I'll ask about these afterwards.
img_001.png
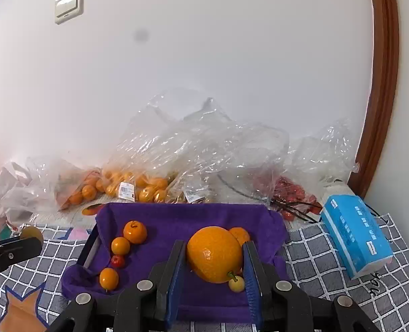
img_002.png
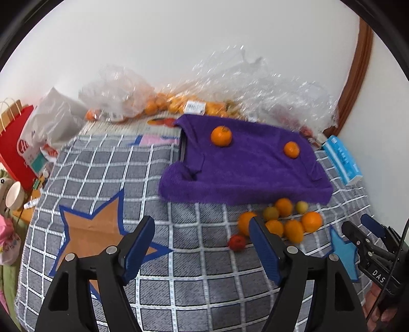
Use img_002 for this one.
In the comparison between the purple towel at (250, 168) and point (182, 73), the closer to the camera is the purple towel at (250, 168).
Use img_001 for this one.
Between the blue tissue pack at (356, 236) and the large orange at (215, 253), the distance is 0.292 metres.
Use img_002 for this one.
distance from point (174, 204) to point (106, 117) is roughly 0.281 metres
